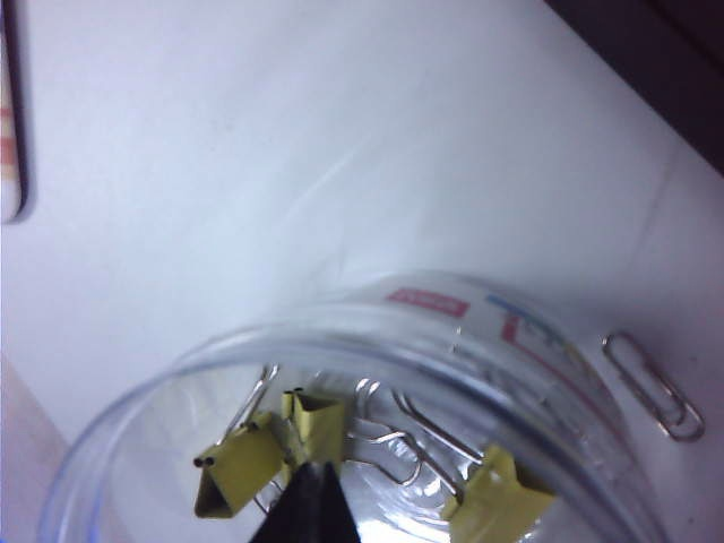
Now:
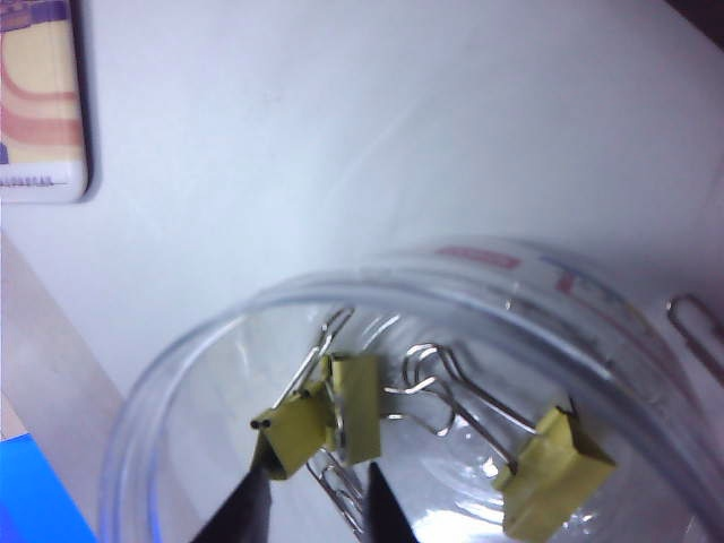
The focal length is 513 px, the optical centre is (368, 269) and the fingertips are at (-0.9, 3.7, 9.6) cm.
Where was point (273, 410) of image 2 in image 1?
[217, 446]
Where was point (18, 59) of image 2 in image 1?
out of view
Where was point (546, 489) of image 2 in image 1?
[491, 518]
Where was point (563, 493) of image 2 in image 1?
[507, 522]
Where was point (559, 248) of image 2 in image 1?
[504, 284]
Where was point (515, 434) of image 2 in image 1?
[461, 465]
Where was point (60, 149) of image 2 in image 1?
out of view
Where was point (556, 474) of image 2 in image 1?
[499, 504]
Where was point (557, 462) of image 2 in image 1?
[501, 492]
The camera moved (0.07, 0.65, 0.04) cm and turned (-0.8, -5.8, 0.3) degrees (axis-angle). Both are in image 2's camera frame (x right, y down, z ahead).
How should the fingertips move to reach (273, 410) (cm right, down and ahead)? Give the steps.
Match in image 1: (217, 446)
Lens distortion: small
Without the rotation = (217, 446) rotated by (0.8, 5.8, -0.3) degrees = (273, 435)
Shift in y = 435 - 410 = 25 px
Pixels from centre = 435 - 269 = 166 px
Depth = (focal length * move down - pixels from centre * move ahead) / shift = (513 * 0.65 - 166 * 0.04) / 25 = (333.45 - 6.64) / 25 = 326.81 / 25 = 13.1 cm
Right of the camera = (x - centre x) * depth / focal length = (273 - 368) * 13.1 / 513 = -2.4 cm
Down from the camera = (y - centre y) * depth / focal length = (410 - 269) * 13.1 / 513 = 3.6 cm
From the fingertips = (right, down, depth) - fingertips = (-2.4, 3.6, 13.1) - (-0.9, 3.7, 9.6) = (-1.5, -0.1, 3.5) cm
If I closed now, would that point be between the fingertips? no
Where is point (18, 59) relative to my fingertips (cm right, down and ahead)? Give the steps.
Match in image 1: out of view, so can't triangulate
Depth by eye ~ 16.7 cm
Right of the camera = (x - centre x) * depth / focal length = (18 - 368) * 16.7 / 513 = -11.4 cm
Down from the camera = (y - centre y) * depth / focal length = (59 - 269) * 16.7 / 513 = -6.8 cm
From the fingertips = (right, down, depth) - fingertips = (-11.4, -6.8, 16.7) - (-0.9, 3.7, 9.6) = (-10.5, -10.5, 7.1) cm
If I closed now, would that point be between the fingertips? no
